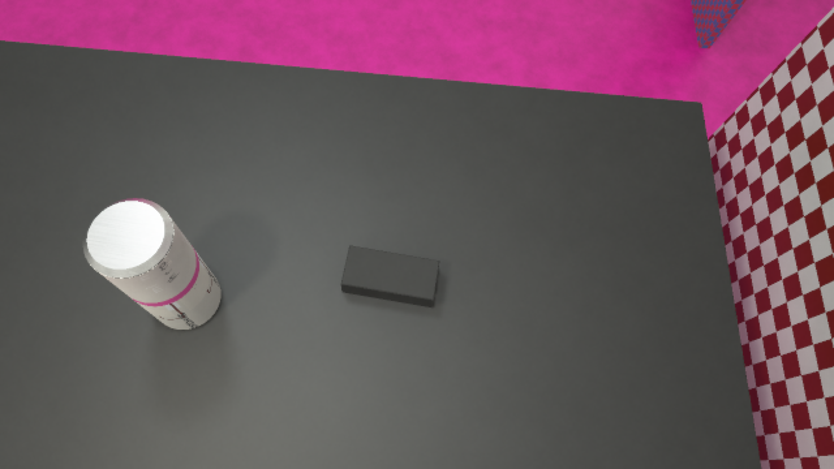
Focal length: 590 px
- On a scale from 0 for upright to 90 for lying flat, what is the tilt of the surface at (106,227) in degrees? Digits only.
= 90
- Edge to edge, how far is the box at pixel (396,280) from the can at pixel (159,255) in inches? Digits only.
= 3.8
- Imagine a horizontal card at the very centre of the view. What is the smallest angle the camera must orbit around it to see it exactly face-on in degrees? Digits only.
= 24
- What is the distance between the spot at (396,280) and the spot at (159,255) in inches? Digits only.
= 7.3
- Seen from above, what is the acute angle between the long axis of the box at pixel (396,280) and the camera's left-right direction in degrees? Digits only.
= 9
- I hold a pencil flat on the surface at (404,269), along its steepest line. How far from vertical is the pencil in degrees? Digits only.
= 90
